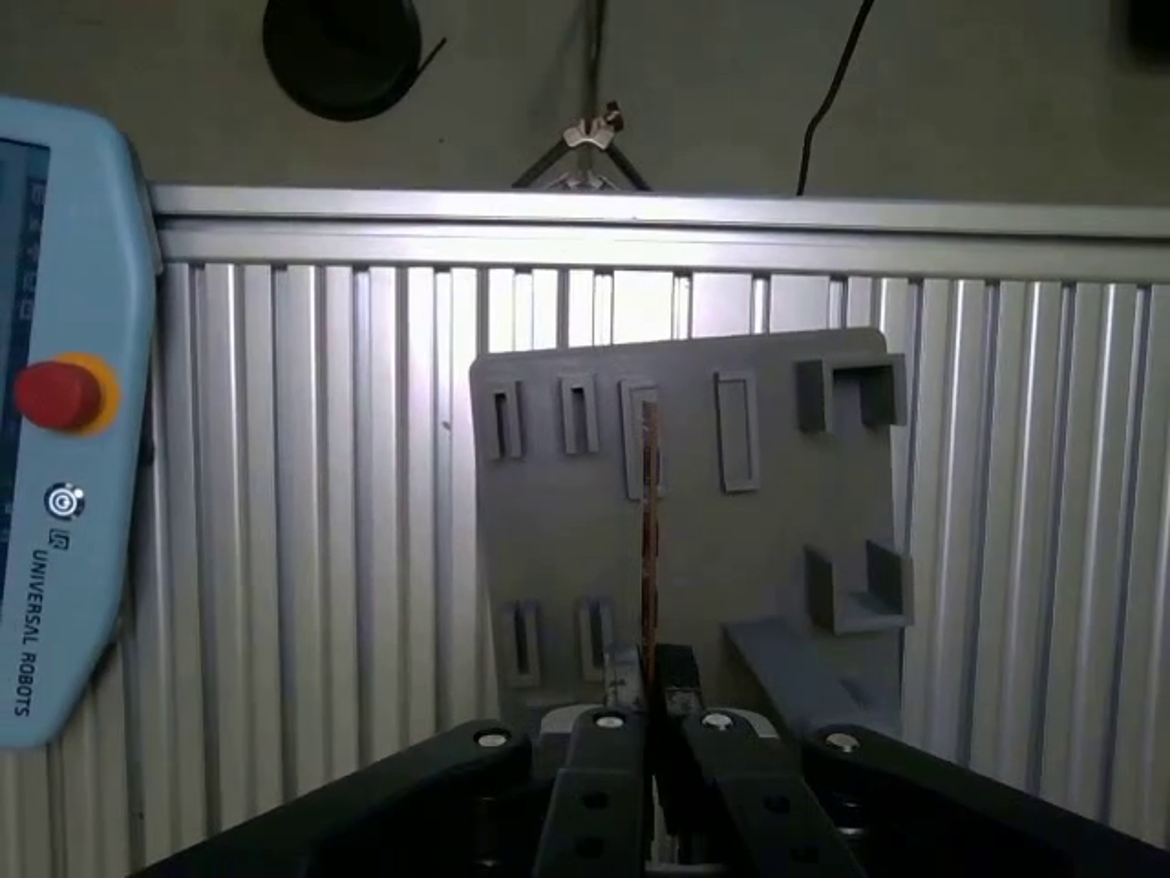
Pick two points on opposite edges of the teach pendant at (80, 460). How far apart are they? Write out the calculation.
Real span ≈ 26.4 cm
Edge pixels: (80, 110), (80, 695)
Apparent span = 695 − 110 = 585 px
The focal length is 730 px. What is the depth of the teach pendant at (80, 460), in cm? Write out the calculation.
Distance from the camera = focal length × real span / apparent span = 730 × 26.4 / 585 = 32.9 cm
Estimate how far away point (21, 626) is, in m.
0.33
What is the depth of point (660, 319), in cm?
35.8
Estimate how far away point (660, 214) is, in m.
0.35
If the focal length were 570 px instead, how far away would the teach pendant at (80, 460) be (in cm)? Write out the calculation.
Distance from the camera = focal length × real span / apparent span = 570 × 26.4 / 585 = 25.7 cm
